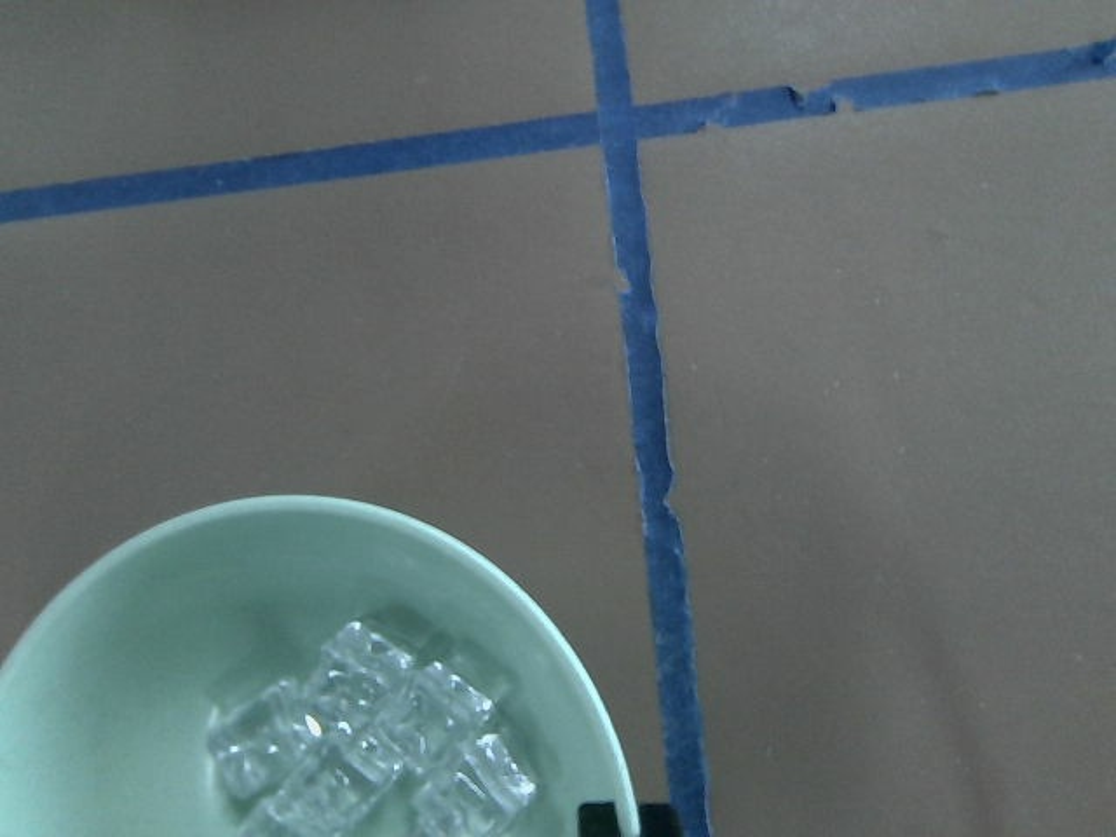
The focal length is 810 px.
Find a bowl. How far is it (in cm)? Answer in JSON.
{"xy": [218, 602], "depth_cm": 18.7}
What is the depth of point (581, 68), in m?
0.227
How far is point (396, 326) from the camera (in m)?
0.221
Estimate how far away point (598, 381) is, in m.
0.214
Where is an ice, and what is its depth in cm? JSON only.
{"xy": [257, 741], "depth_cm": 19.7}
